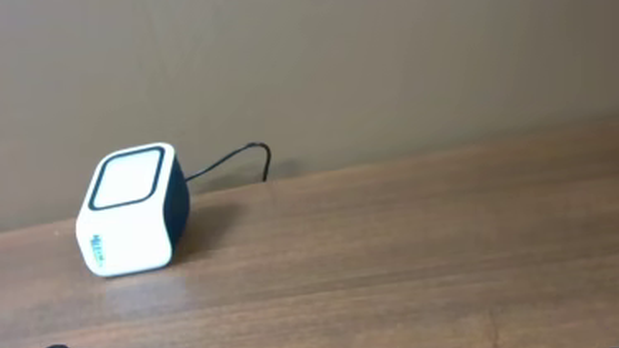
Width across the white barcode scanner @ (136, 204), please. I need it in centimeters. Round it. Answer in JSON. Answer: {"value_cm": 11}
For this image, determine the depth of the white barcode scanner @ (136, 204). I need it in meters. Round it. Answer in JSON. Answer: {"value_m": 0.51}
